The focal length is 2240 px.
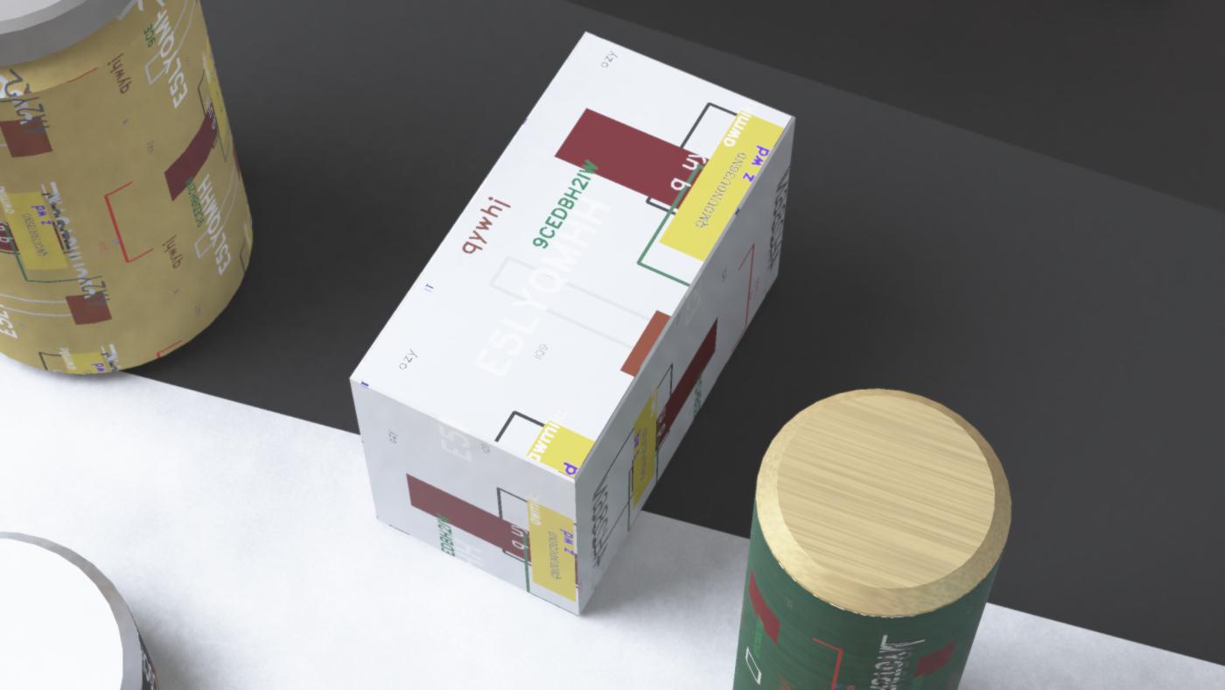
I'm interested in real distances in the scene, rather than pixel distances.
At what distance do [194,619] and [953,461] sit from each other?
0.227m

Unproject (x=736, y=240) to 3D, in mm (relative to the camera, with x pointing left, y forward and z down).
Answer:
(-32, 582, -27)

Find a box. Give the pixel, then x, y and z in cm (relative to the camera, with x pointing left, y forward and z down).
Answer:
[575,320], at (0.9, 55.3, -0.6)

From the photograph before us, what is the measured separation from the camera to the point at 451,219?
2.174 ft

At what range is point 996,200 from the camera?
2.186 feet

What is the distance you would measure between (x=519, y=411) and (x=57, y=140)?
0.422 feet

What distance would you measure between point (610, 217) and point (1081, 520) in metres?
0.157

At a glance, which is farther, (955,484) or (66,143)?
(66,143)

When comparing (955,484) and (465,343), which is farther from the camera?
(465,343)

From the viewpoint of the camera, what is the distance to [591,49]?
59.8 centimetres

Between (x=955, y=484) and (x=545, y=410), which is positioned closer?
(x=955, y=484)

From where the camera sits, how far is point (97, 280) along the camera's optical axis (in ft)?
1.935

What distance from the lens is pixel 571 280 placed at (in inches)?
22.01

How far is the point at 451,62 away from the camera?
69.3cm

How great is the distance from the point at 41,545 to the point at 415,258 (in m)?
0.145

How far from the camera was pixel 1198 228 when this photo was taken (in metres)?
0.661

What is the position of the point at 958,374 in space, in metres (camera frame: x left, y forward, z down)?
(-0.098, 0.635, 0.008)

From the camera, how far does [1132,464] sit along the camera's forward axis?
619mm
